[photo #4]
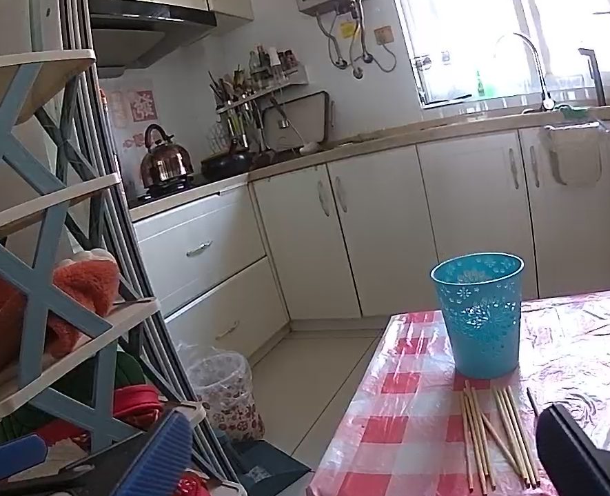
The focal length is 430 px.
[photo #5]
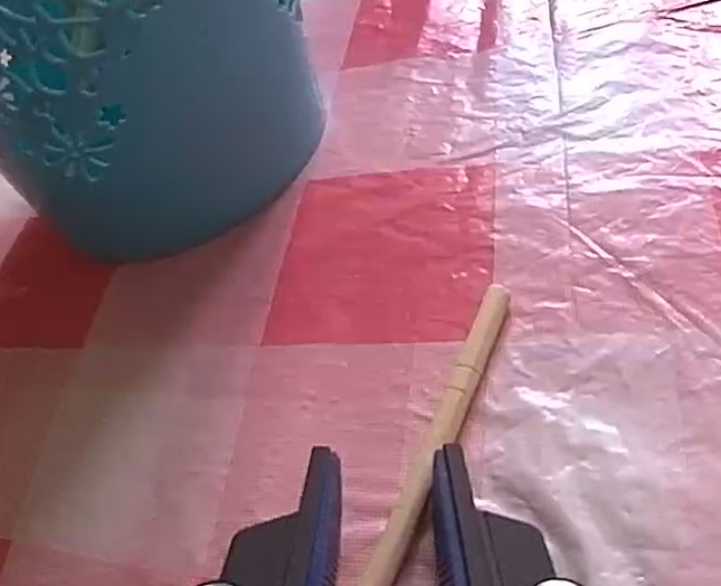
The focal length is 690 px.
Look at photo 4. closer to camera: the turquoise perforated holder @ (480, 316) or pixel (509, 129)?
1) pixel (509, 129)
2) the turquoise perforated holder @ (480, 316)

2

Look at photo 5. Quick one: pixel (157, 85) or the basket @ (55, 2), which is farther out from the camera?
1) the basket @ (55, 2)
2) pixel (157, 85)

2

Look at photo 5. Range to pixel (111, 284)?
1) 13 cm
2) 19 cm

2

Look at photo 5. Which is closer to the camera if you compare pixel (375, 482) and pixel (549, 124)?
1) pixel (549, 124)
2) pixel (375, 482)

2

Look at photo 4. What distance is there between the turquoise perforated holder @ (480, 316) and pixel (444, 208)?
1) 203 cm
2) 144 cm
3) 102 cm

3

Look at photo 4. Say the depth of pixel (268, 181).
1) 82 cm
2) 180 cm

2

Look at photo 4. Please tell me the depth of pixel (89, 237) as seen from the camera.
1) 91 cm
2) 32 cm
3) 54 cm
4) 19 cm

3

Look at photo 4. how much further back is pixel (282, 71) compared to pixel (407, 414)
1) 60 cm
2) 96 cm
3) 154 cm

3

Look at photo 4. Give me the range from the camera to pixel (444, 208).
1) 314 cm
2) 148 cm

2

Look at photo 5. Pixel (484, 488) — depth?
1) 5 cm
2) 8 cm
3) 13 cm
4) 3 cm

3

